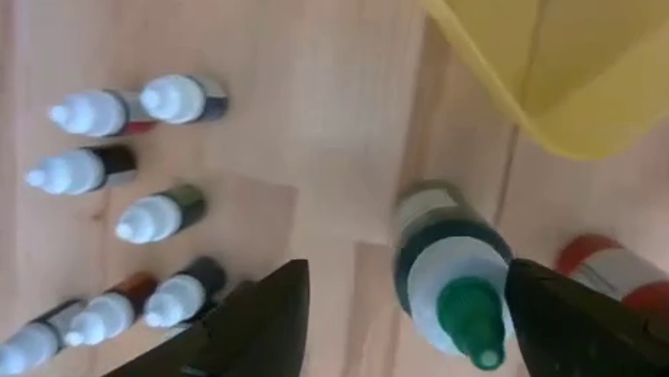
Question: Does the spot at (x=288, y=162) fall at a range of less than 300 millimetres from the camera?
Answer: Yes.

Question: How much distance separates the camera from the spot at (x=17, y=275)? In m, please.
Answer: 0.240 metres.

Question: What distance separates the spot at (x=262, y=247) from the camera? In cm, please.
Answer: 21.8 centimetres.

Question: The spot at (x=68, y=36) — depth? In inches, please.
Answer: 8.5 inches.

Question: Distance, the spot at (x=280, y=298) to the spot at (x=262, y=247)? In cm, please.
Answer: 13.7 centimetres.

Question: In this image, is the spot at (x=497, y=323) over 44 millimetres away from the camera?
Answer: Yes.

